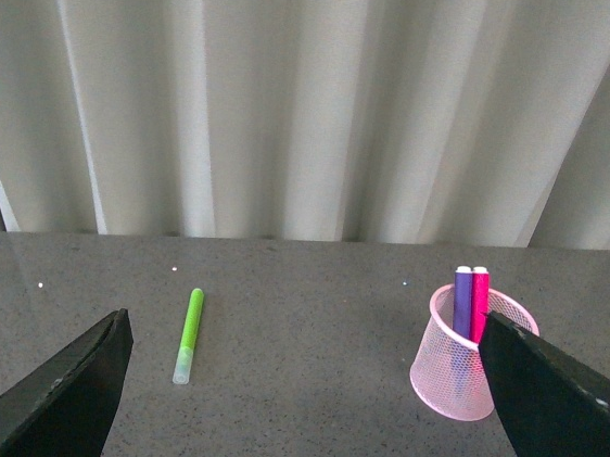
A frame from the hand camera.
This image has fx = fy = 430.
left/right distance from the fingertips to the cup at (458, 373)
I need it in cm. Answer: Something like 16.1 cm right.
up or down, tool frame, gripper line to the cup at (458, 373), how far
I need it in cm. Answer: Move 21.9 cm down.
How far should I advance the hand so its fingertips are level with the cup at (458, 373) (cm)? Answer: Approx. 18.6 cm.
